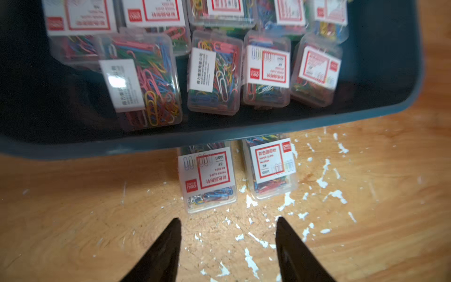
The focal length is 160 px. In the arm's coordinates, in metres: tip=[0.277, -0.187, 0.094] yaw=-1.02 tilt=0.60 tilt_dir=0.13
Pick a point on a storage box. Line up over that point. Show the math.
Storage box: pixel (219, 137)
Going straight down, the gripper lands at: (212, 198)
Offset right in the picture ≈ -0.004 m
Offset up in the picture ≈ 0.051 m
Picture right, in the arm's axes = (cos(yaw), sin(yaw)) = (cos(-1.02), sin(-1.02)) = (0.523, -0.852)
Picture up, in the arm's axes = (-sin(yaw), cos(yaw)) = (0.852, 0.523)
Move = offset right * picture right + offset up * picture up = -0.004 * (0.523, -0.852) + 0.051 * (0.852, 0.523) = (0.041, 0.030) m
Goal = tip + move = (0.277, -0.187) + (0.041, 0.030) = (0.318, -0.157) m
Length of the move = sqrt(0.041^2 + 0.030^2) = 0.051 m
Already lined up (within 0.02 m)? 0.051 >= 0.02, so no
